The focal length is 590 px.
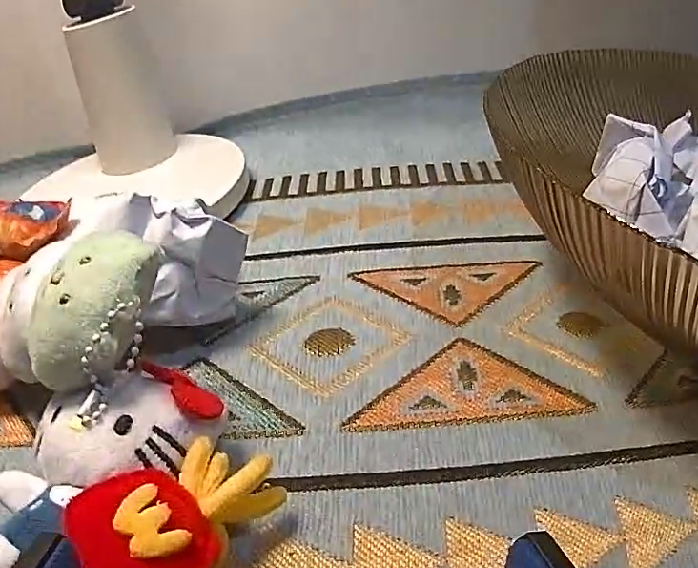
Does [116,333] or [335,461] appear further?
[335,461]

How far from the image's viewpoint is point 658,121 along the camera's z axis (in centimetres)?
30.2

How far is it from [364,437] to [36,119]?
36.8 centimetres

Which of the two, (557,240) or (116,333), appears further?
(557,240)

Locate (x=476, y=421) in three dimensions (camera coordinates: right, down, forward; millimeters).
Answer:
(42, 44, 187)

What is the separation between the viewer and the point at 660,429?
0.580 feet

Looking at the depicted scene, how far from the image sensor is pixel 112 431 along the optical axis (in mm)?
146

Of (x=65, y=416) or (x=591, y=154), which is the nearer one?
(x=65, y=416)

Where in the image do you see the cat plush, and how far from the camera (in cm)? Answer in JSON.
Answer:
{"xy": [131, 437], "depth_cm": 14.6}

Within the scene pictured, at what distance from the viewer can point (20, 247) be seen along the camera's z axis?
0.824 feet

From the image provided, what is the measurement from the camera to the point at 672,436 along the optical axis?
0.173 meters

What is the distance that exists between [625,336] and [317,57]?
0.277m

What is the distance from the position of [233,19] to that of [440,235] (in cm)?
21.5

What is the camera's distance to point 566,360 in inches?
8.14

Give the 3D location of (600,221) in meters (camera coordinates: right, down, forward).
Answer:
(0.070, -0.019, 0.154)

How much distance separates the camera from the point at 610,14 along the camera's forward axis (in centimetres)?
36.1

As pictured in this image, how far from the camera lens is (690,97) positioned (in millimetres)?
299

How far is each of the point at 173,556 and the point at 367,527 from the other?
0.058 metres
